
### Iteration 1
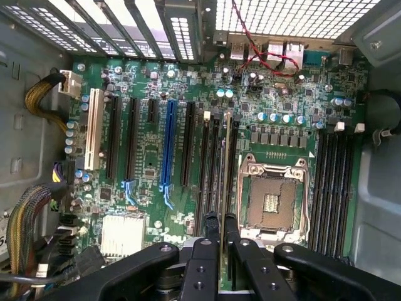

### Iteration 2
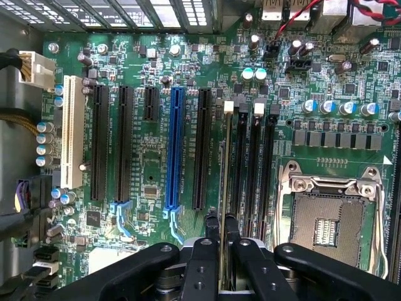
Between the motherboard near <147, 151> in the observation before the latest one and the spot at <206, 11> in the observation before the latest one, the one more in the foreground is the spot at <206, 11> in the observation before the latest one.
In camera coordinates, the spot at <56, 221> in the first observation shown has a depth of 10.7 inches.
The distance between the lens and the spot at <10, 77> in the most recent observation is 7.1 inches.
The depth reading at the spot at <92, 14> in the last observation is 6.6 inches.
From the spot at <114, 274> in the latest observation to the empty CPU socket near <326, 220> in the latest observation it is 6.2 inches.
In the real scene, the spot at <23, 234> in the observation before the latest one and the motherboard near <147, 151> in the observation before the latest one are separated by 5.2 inches, point to point.
